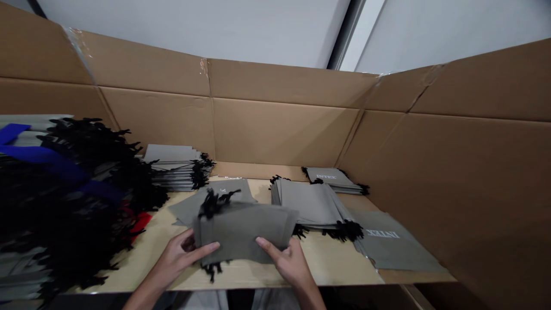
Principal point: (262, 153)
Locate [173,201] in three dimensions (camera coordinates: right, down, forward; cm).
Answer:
(-30.9, 22.2, 46.9)

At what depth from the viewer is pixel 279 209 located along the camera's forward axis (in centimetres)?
27.6

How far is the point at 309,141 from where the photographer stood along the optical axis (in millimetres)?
737

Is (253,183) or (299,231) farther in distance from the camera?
(253,183)

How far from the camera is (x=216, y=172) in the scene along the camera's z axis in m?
0.667

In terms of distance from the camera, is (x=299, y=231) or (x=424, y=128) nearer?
(x=299, y=231)

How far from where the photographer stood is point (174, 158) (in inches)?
22.69

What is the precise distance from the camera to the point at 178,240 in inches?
11.23

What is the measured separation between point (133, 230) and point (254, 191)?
0.368 meters

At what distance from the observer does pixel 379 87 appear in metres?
0.561

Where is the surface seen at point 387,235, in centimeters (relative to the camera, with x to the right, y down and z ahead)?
(36.9, 32.4, 40.2)

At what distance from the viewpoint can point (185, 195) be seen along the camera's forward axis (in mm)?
501

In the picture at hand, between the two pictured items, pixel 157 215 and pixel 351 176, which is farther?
pixel 351 176

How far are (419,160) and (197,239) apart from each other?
26.60 inches

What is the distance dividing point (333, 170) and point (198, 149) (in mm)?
741

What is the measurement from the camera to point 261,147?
74.7 cm

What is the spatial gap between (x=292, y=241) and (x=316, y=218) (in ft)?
0.340

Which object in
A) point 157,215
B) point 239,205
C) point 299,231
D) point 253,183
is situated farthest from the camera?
point 253,183

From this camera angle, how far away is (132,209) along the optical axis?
0.349m

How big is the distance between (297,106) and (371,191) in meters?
0.593

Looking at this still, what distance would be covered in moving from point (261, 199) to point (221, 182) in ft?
0.670

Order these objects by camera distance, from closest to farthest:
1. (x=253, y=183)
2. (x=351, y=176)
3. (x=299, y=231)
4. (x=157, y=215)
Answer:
1. (x=299, y=231)
2. (x=157, y=215)
3. (x=253, y=183)
4. (x=351, y=176)

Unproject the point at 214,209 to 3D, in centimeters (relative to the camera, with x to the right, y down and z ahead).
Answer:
(-9.4, 14.5, 26.2)
